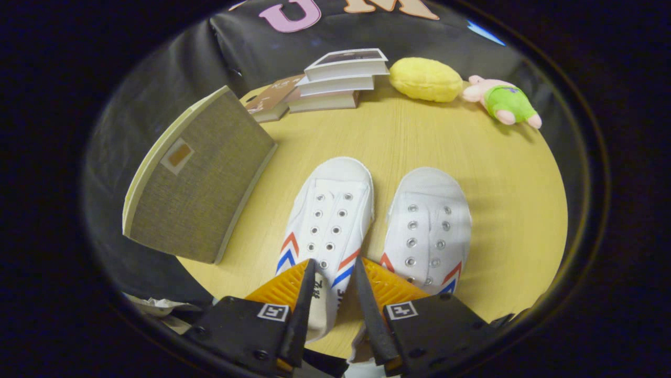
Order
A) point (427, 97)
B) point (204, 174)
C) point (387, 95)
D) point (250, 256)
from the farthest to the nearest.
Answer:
point (387, 95), point (427, 97), point (250, 256), point (204, 174)

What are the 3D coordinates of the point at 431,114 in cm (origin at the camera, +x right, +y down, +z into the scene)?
(18.2, -18.5, 27.1)

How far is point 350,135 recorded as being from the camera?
0.290 m

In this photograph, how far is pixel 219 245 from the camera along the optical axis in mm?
238

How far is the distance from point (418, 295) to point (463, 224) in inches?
3.77

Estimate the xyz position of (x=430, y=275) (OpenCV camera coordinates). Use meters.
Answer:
(0.076, 0.077, 0.115)

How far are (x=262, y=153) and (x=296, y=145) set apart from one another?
0.068m

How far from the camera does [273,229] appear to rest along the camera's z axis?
0.770 ft

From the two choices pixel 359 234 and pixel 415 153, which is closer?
pixel 359 234

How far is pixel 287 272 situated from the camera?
117mm

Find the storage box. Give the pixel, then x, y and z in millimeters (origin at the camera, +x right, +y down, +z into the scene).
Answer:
(202, 178), at (-195, -29, 185)

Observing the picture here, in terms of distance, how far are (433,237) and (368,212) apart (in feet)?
0.235

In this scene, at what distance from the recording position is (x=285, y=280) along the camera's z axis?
104mm

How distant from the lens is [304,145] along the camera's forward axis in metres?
0.305

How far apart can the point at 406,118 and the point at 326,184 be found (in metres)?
0.224

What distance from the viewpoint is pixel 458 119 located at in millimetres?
251

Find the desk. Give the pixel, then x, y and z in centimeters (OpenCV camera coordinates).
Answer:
(471, 174), at (19.8, -3.7, 20.1)

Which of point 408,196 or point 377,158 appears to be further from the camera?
point 377,158

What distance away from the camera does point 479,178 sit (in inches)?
7.66
